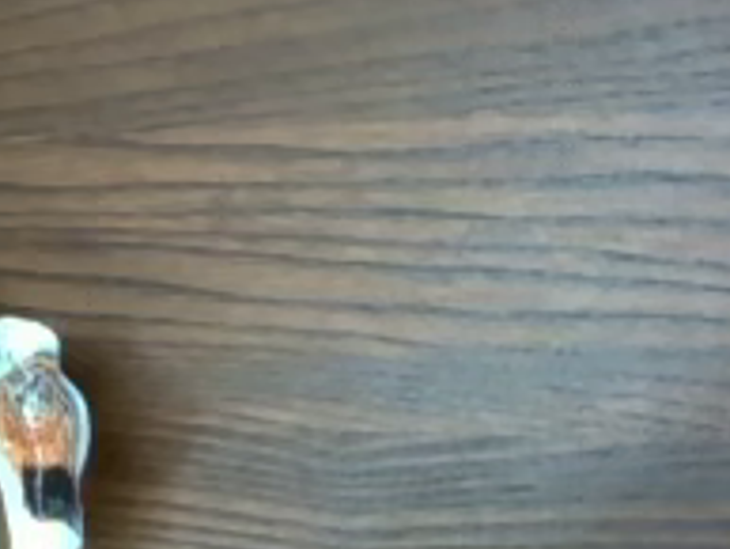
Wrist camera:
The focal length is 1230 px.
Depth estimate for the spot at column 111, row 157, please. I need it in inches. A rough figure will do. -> 12
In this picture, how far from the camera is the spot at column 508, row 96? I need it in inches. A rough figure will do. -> 12
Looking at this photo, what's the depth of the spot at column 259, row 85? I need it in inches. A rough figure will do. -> 12
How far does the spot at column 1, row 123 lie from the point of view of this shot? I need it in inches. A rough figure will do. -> 12
